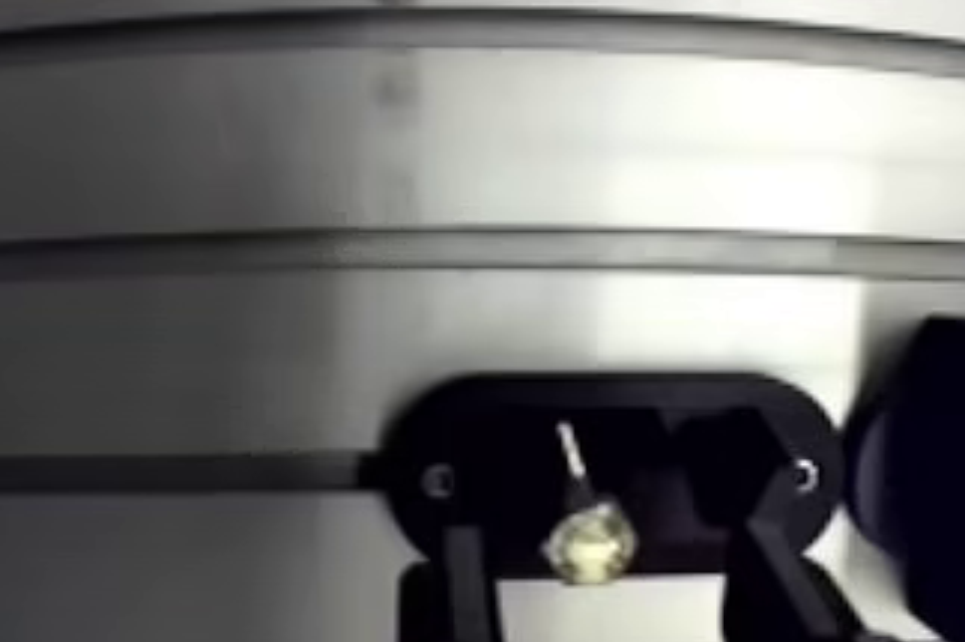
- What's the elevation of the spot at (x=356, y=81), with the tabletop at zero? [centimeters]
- Measured up from the tabletop, the spot at (x=356, y=81) is at 0.0 centimetres.
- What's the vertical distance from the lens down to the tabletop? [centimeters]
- The camera is 25.4 centimetres above the tabletop.
